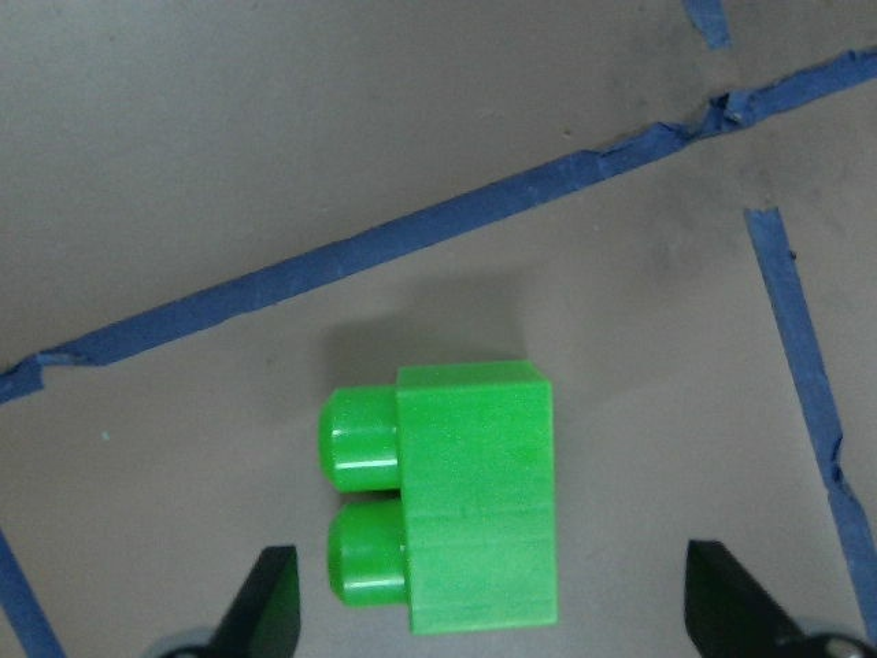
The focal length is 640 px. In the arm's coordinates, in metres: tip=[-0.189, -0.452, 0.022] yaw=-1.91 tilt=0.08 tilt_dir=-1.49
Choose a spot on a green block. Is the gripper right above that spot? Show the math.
Green block: at (461, 549)
Going straight down, the gripper lands at: (488, 558)
Gap right in the picture ≈ -0.007 m
Gap up in the picture ≈ 0.004 m
Picture right, in the arm's axes = (cos(yaw), sin(yaw)) = (cos(-1.91), sin(-1.91)) = (-0.333, -0.943)
Picture up, in the arm's axes = (-sin(yaw), cos(yaw)) = (0.943, -0.333)
Move = gap right × picture right + gap up × picture up = -0.007 × (-0.333, -0.943) + 0.004 × (0.943, -0.333) = (0.006, 0.005) m
New position = tip + move = (-0.189, -0.452) + (0.006, 0.005) = (-0.183, -0.447) m
Length of the move = √(0.006² + 0.005²) = 0.008 m
Lined up (within 0.02 m)? 0.008 < 0.02, so yes
